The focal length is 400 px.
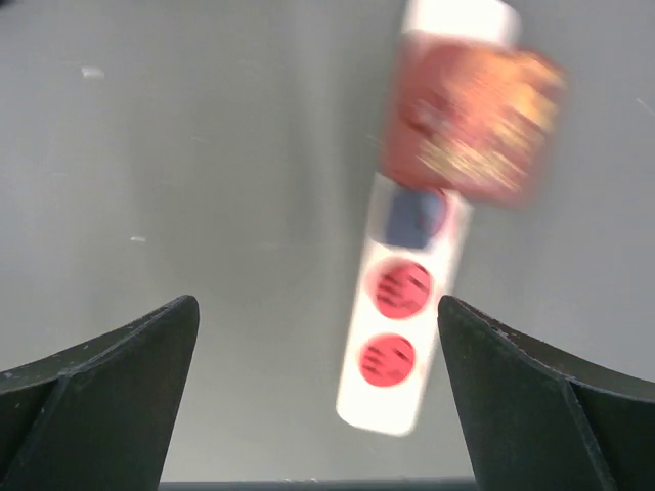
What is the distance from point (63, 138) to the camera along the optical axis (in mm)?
260

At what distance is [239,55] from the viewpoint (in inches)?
9.40

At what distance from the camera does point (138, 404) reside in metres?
0.101

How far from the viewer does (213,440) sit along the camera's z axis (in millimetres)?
301

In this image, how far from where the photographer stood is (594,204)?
0.782 feet

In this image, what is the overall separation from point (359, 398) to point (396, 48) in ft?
0.691

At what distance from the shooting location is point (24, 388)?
67 mm

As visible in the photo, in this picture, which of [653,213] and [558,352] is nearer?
[558,352]

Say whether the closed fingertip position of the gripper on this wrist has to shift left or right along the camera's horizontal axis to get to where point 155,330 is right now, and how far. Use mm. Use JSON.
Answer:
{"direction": "left", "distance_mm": 44}

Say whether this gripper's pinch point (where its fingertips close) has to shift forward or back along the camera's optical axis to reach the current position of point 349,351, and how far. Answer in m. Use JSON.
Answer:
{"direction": "forward", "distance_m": 0.096}

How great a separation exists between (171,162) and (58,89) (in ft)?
0.278

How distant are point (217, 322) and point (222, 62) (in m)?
0.169

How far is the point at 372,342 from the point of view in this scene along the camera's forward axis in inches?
9.42

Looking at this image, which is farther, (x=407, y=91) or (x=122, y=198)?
(x=122, y=198)

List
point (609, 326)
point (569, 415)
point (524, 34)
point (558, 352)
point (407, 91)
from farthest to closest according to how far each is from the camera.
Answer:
1. point (609, 326)
2. point (524, 34)
3. point (407, 91)
4. point (558, 352)
5. point (569, 415)

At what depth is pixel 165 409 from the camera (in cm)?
11.8

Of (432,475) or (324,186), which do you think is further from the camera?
(432,475)

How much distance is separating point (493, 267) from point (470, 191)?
0.358ft

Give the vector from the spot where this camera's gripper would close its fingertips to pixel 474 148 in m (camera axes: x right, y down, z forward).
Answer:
(0.061, -0.059, 0.006)

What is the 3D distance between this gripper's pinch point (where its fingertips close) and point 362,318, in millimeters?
95

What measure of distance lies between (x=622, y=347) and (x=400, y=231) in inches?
6.80

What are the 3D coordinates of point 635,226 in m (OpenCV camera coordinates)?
(0.186, -0.013, 0.239)

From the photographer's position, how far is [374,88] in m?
0.236

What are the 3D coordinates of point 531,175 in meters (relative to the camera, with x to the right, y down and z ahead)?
(0.122, -0.044, 0.238)

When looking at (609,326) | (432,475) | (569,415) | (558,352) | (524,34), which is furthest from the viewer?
(432,475)

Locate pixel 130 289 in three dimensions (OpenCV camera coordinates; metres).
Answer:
(-0.138, 0.029, 0.280)

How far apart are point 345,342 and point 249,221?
0.104 m
